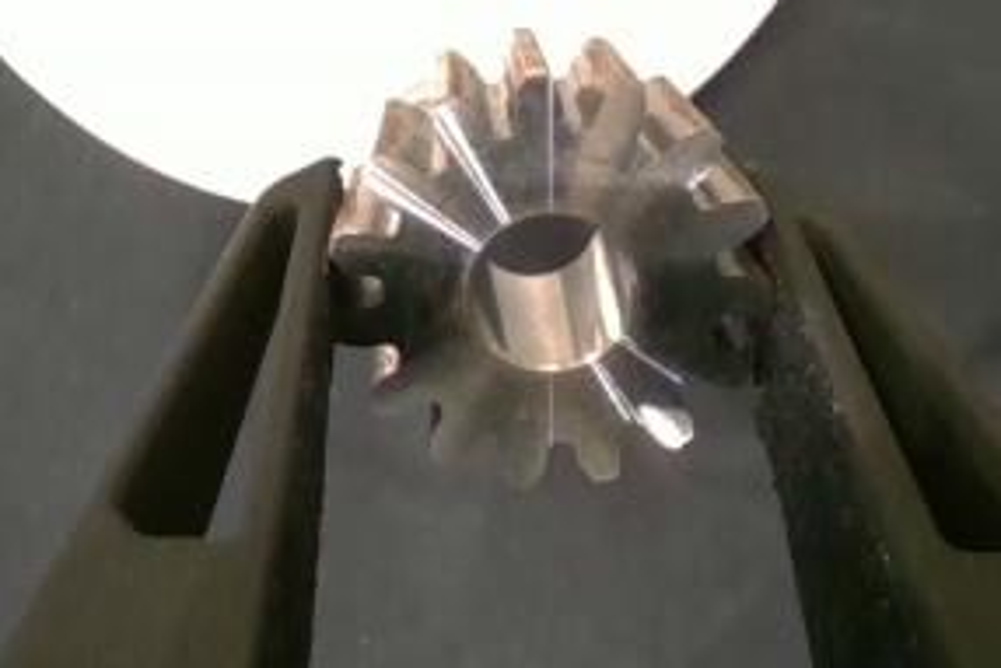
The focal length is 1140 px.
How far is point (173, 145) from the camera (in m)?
0.166
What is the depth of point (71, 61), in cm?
16.2
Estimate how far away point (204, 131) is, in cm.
16.5
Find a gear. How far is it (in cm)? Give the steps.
Pixel: (554, 215)
Endpoints: (408, 411), (692, 107)
Size in the image = √((692 - 408)² + (411 - 107)²) = 416 px
Actual size ≈ 4.1 cm
Depth = focal length · actual size / size in the image = 1140 · 4.1 / 416 = 11.2 cm
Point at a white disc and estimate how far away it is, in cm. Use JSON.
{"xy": [218, 12], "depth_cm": 16.2}
